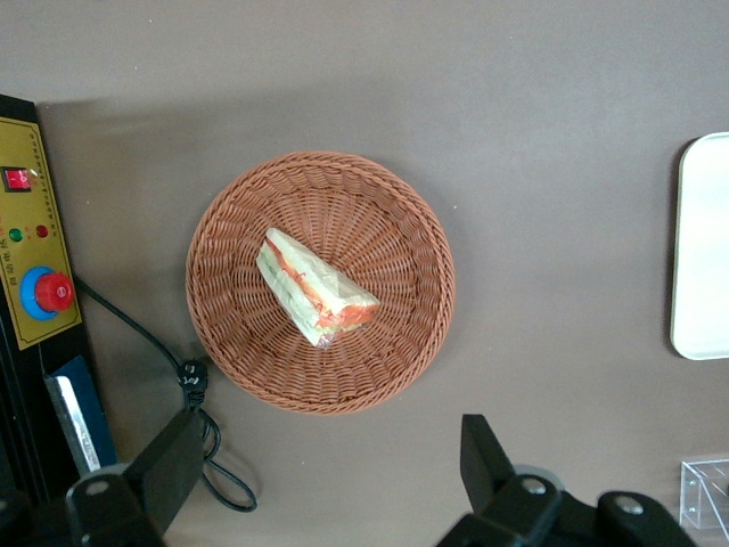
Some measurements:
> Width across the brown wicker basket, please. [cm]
around 28.9 centimetres
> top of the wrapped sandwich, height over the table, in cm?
around 13.0 centimetres
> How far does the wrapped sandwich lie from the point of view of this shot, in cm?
around 41.3 centimetres
